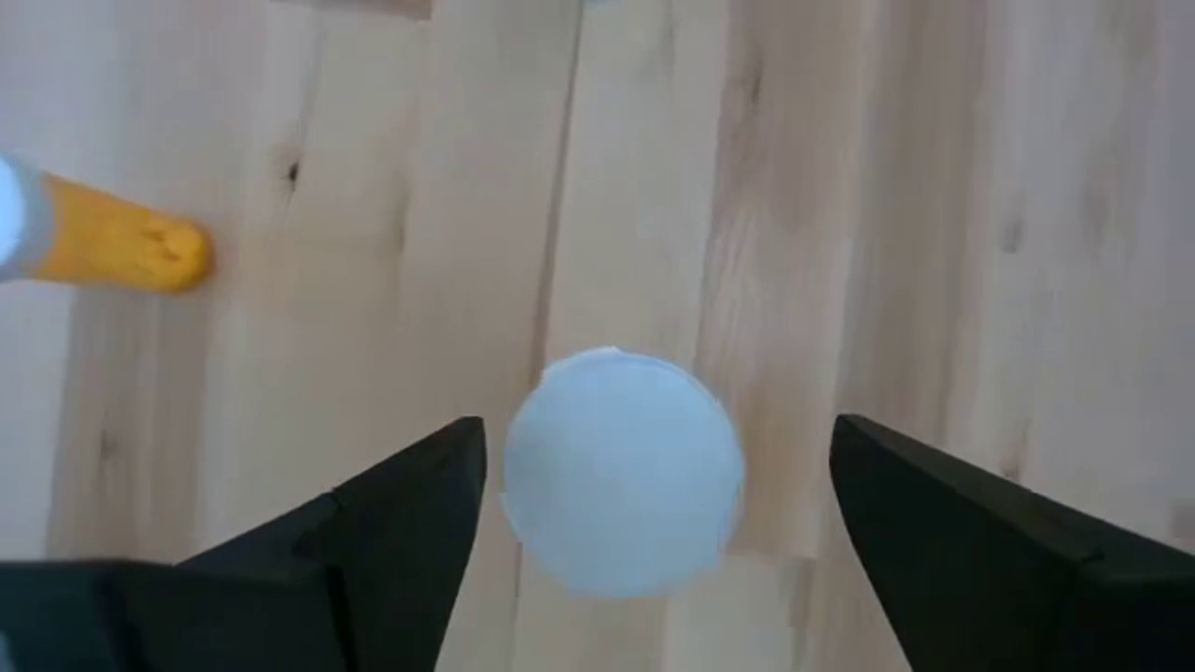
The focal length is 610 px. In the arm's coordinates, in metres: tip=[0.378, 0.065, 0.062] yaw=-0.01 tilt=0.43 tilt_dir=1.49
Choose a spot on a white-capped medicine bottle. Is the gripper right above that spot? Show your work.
White-capped medicine bottle: pixel (622, 473)
Spot straight below the gripper: (663, 439)
Gap right in the image ≈ -0.008 m
Gap up in the image ≈ -0.006 m
Image right, in the arm's axes = (cos(yaw), sin(yaw)) = (cos(-0.01), sin(-0.01)) = (1.000, -0.010)
Image up, in the arm's axes = (-sin(yaw), cos(yaw)) = (0.010, 1.000)
Move = gap right * image right + gap up * image up = -0.008 * (1.000, -0.010) + (-0.006) * (0.010, 1.000) = (-0.008, -0.006) m
Target = tip + move = (0.378, 0.065) + (-0.008, -0.006) = (0.370, 0.059) m
Length of the move = sqrt((-0.008)^2 + (-0.006)^2) = 0.010 m
Lined up (within 0.02 m)? 0.010 < 0.02, so yes
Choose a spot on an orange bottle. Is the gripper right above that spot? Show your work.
Orange bottle: pixel (103, 247)
Spot straight below the gripper: (663, 439)
Gap right in the image ≈ -0.122 m
Gap up in the image ≈ 0.040 m
Image right, in the arm's axes = (cos(yaw), sin(yaw)) = (cos(-0.01), sin(-0.01)) = (1.000, -0.010)
Image up, in the arm's axes = (-sin(yaw), cos(yaw)) = (0.010, 1.000)
Move = gap right * image right + gap up * image up = -0.122 * (1.000, -0.010) + 0.040 * (0.010, 1.000) = (-0.122, 0.041) m
Target = tip + move = (0.378, 0.065) + (-0.122, 0.041) = (0.256, 0.106) m
Length of the move = sqrt((-0.122)^2 + 0.041^2) = 0.129 m
Lined up (within 0.02 m)? 0.129 >= 0.02, so no
